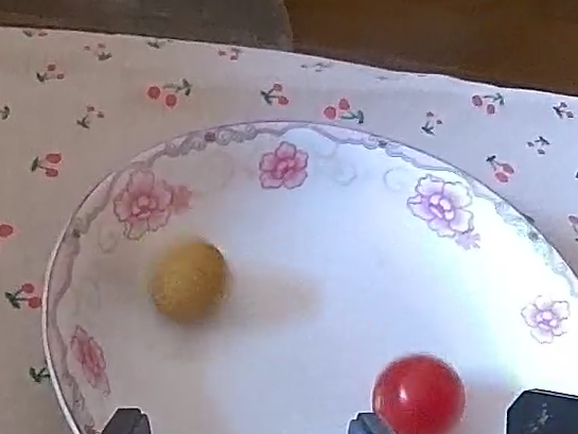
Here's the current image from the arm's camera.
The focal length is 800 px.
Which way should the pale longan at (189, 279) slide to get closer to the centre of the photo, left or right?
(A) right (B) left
(A)

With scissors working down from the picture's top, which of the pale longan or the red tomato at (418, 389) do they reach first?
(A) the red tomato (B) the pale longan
(B)

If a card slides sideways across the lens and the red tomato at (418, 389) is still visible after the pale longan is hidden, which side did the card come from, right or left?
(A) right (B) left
(B)

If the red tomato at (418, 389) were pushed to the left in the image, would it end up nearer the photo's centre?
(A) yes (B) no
(A)

